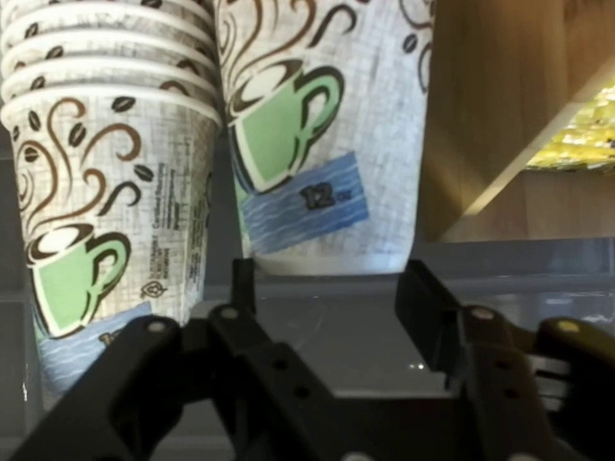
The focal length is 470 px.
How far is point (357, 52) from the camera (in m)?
0.125
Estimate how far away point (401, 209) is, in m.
0.133
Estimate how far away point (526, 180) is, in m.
0.255
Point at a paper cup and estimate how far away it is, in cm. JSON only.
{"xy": [325, 58], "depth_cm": 12.6}
